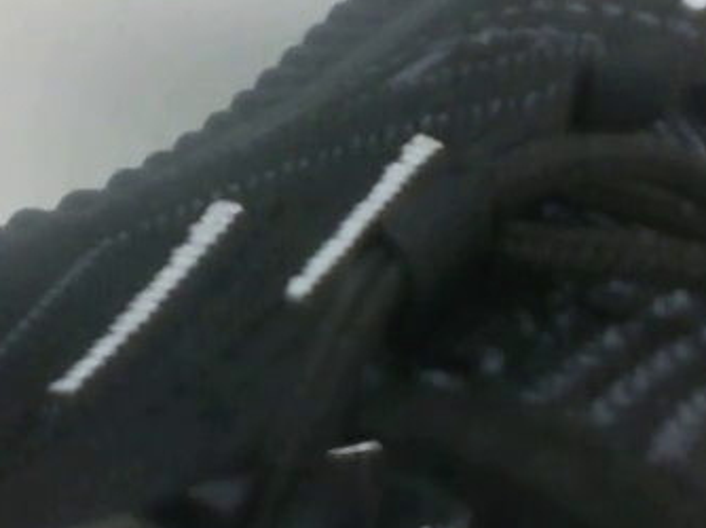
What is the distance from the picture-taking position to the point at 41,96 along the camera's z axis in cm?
21.2

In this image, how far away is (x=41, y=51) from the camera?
21.0cm

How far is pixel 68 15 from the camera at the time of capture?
0.694ft

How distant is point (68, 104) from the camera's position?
0.21 metres

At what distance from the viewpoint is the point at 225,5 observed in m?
0.22

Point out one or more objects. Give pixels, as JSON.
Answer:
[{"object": "black knit shoe", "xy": [286, 341]}]

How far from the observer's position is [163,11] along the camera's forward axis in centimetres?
21.8

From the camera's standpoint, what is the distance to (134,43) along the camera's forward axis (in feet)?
0.71
